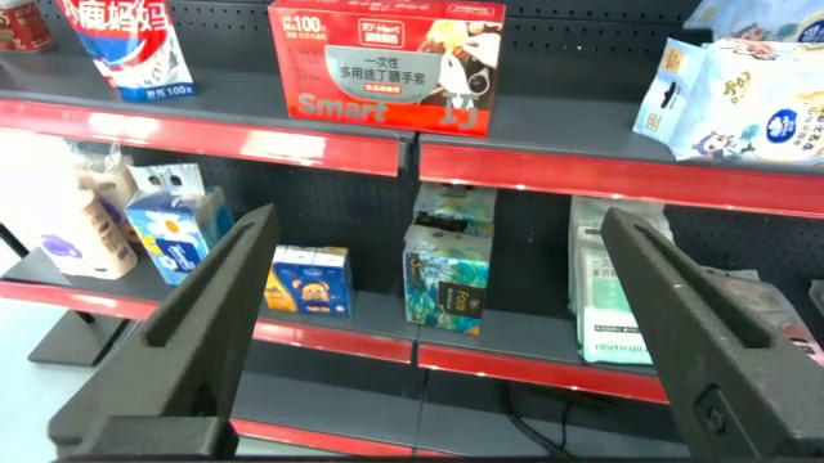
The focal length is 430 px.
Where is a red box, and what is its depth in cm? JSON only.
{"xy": [385, 64], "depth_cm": 44.0}
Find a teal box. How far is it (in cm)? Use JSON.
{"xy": [448, 263], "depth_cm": 63.1}
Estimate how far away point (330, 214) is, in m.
0.946
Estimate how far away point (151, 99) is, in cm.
52.7
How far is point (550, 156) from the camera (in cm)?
45.1
